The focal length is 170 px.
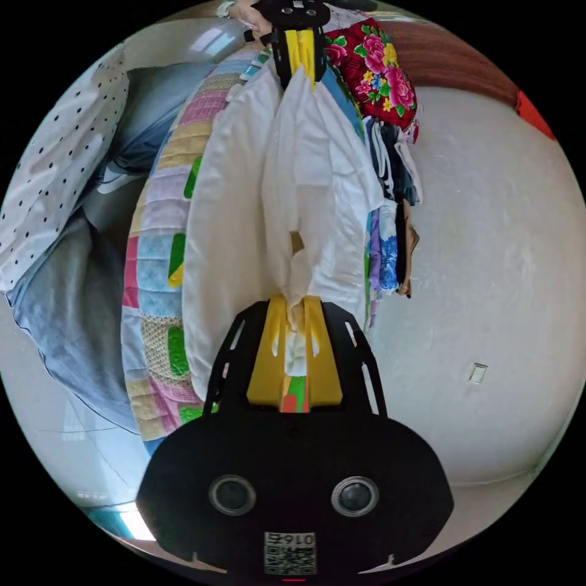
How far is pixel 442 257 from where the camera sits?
0.788 metres

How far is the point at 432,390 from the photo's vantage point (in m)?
0.843

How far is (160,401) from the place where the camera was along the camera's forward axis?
0.512 ft

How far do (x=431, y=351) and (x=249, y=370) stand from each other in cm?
122.8

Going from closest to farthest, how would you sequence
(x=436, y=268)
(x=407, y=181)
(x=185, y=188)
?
1. (x=185, y=188)
2. (x=407, y=181)
3. (x=436, y=268)

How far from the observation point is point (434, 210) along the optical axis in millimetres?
771

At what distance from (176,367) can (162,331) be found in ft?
0.141

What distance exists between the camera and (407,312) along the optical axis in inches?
37.64

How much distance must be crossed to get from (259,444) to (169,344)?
168 mm

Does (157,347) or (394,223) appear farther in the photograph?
(394,223)

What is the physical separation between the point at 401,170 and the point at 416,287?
0.674 metres

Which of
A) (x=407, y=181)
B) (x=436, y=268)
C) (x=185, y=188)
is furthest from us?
(x=436, y=268)

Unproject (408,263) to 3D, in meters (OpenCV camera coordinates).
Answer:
(0.489, -0.157, 0.647)

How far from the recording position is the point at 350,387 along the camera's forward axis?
0.062m

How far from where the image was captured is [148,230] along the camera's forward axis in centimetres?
13.6

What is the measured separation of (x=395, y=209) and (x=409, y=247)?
0.185 meters

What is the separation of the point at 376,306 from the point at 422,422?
0.988 m

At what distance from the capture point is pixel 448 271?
2.547 feet

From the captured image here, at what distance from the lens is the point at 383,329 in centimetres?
106.0

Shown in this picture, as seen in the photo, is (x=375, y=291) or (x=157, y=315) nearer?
(x=157, y=315)

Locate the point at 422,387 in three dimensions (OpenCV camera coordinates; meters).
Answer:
(0.867, 0.600, 0.890)

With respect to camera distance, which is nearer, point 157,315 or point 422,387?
point 157,315

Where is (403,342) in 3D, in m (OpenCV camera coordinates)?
(0.709, 0.280, 0.978)
